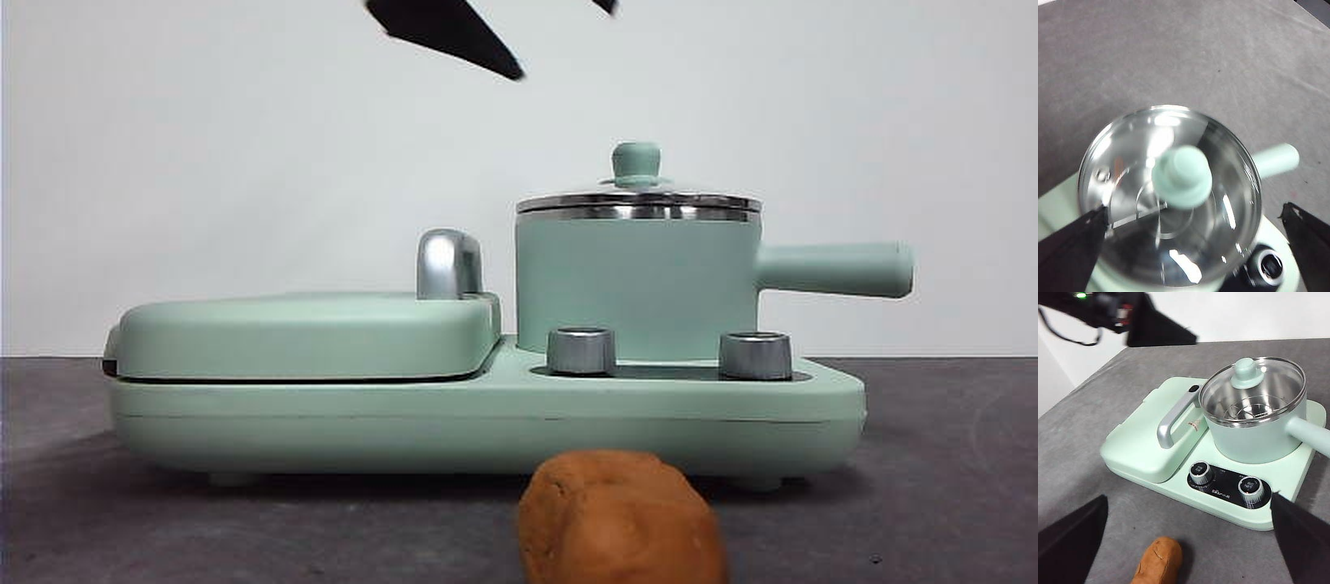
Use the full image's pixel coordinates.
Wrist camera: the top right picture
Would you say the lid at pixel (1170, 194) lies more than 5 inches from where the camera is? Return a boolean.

true

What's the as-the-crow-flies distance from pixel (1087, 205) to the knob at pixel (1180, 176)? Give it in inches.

3.0

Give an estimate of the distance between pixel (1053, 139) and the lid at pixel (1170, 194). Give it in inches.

9.5

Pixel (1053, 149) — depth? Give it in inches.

14.7

